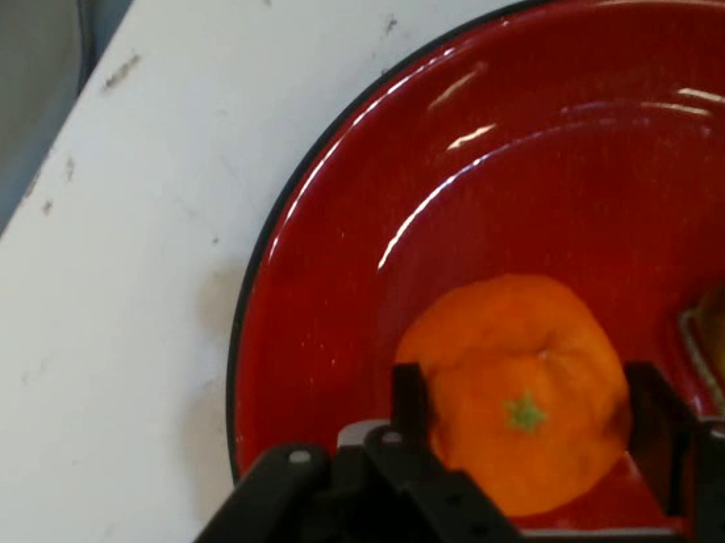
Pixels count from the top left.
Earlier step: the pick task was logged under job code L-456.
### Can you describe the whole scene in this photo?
A black gripper is positioned around an orange mandarin in a shiny red dish with a dark rim. The dish sits on a white surface with scuffs and dark marks, and part of another brownish object shows at the right edge.

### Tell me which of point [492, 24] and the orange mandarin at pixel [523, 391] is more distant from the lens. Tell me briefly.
Point [492, 24] is deeper.

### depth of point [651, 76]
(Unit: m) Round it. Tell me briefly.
0.26 m or so.

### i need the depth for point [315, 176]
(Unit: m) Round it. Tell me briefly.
Its depth is about 0.25 m.

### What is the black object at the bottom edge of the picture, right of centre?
A robot gripper

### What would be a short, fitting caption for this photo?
Gripper reaching for a mandarin

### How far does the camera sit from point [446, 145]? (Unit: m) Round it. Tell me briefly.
That's 0.27 m.

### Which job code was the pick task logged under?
The pick task was logged under job code L-456.

